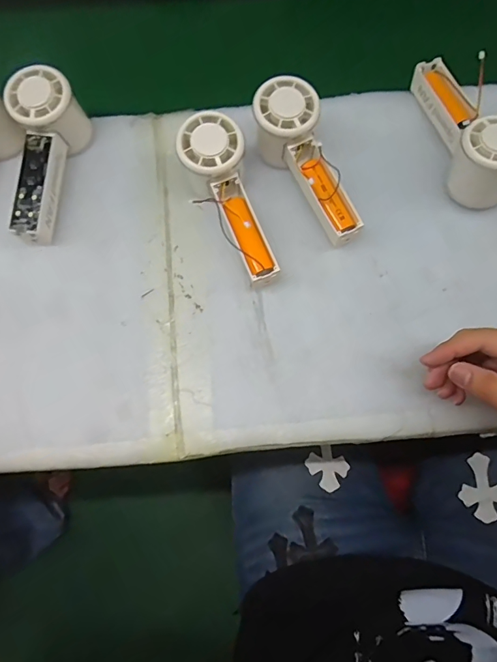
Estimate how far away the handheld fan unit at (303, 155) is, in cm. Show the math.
Edge pixels: (276, 76), (335, 244)
Real size: about 16.4 cm
Size in pixels = sqrt((335 - 276)^2 + (244 - 76)^2) = 178 px
Focal length: about 430 px
Depth = focal length * real size / size in pixels = 430 * 16.4 / 178 = 39.6 cm
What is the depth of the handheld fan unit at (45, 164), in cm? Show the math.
Edge pixels: (41, 64), (49, 244)
Real size: about 16.6 cm
Size in pixels = sqrt((49 - 41)^2 + (244 - 64)^2) = 180 px
Depth = focal length * real size / size in pixels = 430 * 16.6 / 180 = 39.7 cm
